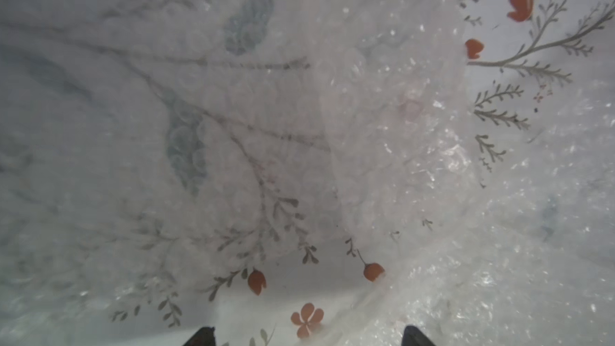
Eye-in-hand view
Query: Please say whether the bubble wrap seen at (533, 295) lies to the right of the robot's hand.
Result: Yes.
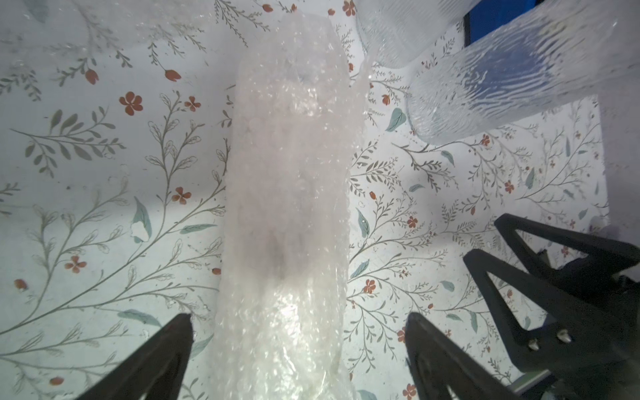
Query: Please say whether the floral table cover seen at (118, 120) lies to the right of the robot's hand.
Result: No.
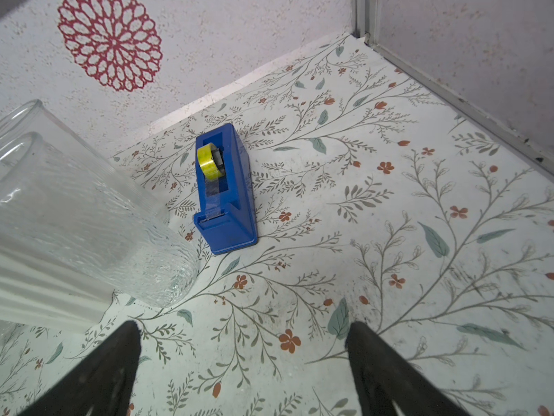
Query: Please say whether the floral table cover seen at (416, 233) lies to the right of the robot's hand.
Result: Yes.
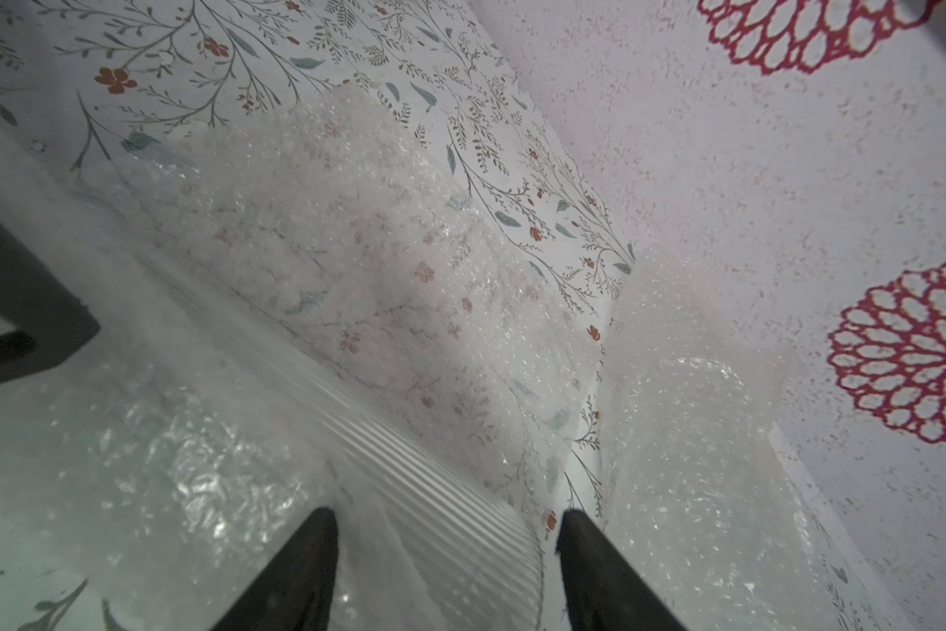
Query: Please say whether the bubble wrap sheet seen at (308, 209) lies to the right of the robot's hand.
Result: No.
